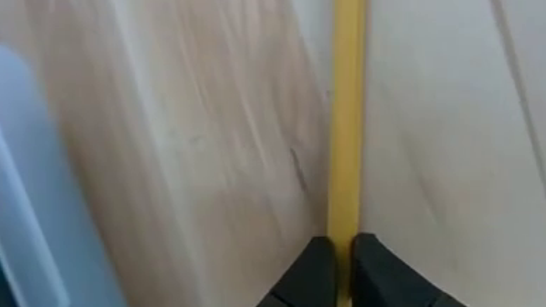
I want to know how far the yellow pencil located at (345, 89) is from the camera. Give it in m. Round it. roughly 0.10 metres
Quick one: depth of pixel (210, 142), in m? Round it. roughly 0.11 metres
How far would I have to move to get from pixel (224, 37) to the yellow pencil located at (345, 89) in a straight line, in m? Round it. roughly 0.03 metres
